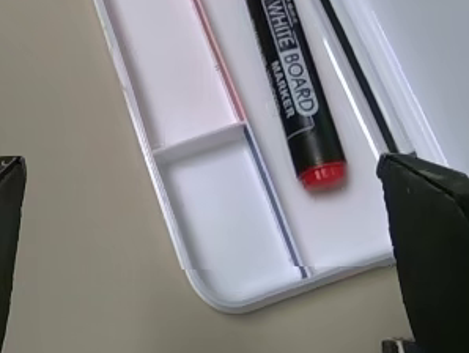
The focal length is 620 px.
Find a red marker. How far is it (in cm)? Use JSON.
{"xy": [312, 136], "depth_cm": 22.0}
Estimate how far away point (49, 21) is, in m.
0.259
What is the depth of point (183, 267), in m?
0.218
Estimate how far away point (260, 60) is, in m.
0.242
